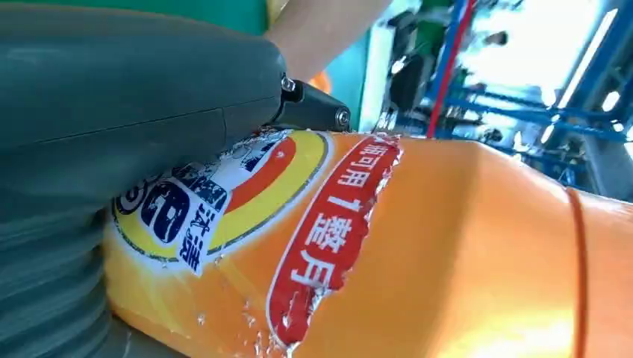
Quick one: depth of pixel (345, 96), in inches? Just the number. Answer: 30.6
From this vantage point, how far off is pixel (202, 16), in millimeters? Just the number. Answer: 329
